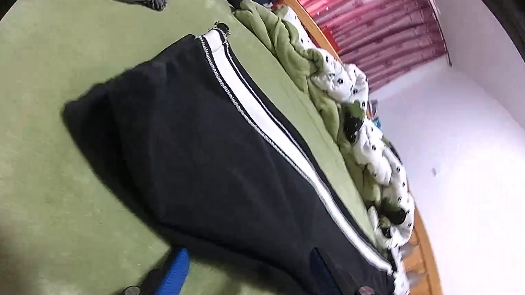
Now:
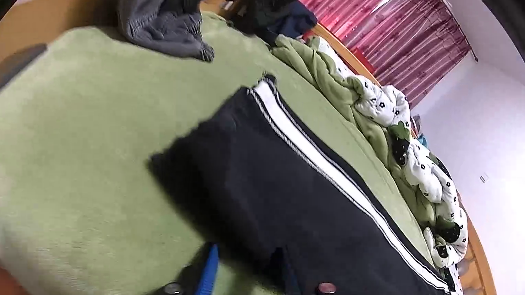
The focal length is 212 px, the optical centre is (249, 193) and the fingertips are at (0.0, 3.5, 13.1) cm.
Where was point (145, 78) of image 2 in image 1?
[80, 20]
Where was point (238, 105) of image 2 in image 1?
[182, 50]
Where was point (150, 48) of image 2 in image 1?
out of view
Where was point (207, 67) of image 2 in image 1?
[156, 15]
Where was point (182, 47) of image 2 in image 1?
out of view
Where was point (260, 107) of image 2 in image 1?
[206, 55]
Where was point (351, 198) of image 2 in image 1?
[293, 163]
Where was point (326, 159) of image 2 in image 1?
[271, 119]
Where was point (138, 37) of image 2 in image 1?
out of view
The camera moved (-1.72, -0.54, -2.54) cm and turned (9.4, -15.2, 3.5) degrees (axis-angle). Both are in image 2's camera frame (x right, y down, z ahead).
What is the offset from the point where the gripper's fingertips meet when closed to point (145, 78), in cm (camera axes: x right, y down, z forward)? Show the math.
Match in image 1: (80, 20)
Lens distortion: too large to triangulate
Depth by eye ≈ 15.6 cm
Right of the camera ≈ -9.7 cm
Down from the camera ≈ -10.7 cm
Offset = (right, down, depth) - fingertips = (-9.7, -10.7, 15.6) - (0.0, 3.5, 13.1) = (-9.7, -14.2, 2.5) cm
Would the fingertips close on that exact spot? no
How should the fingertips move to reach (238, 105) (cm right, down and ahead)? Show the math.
Match in image 1: (182, 50)
Lens distortion: too large to triangulate
Depth by eye ≈ 20.5 cm
Right of the camera ≈ -1.1 cm
Down from the camera ≈ -9.2 cm
Offset = (right, down, depth) - fingertips = (-1.1, -9.2, 20.5) - (0.0, 3.5, 13.1) = (-1.1, -12.7, 7.4) cm
Would the fingertips close on that exact spot? no
